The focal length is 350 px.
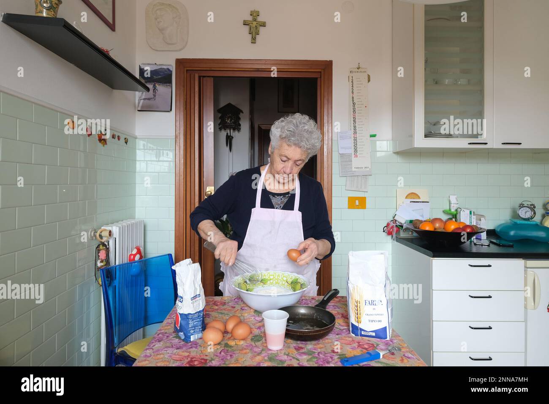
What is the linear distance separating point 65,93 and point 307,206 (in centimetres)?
140

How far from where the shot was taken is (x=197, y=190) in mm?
2916

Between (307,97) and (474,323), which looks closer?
(474,323)

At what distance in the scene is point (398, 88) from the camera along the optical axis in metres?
2.74

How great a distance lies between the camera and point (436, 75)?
254 cm

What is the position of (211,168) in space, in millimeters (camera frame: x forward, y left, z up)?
(3045, 546, 292)

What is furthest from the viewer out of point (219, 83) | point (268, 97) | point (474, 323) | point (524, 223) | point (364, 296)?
point (268, 97)

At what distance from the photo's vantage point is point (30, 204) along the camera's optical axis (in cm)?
151

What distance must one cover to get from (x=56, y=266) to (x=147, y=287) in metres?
0.55

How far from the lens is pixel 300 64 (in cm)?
280

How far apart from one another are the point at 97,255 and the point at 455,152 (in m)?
2.73

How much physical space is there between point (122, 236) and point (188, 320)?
137 cm

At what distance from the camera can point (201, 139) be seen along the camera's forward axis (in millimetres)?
3008

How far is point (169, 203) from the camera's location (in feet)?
9.25

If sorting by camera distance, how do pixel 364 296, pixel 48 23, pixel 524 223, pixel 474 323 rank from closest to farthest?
1. pixel 364 296
2. pixel 48 23
3. pixel 474 323
4. pixel 524 223

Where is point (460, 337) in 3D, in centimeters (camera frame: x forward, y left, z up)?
(220, -117, -85)

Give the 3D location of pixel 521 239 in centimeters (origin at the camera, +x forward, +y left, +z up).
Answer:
(273, -193, -30)

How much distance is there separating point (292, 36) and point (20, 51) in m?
1.94

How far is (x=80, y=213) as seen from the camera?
1.92m

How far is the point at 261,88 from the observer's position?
5.07 meters

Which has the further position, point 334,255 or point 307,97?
point 307,97

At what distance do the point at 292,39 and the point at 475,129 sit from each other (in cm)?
154
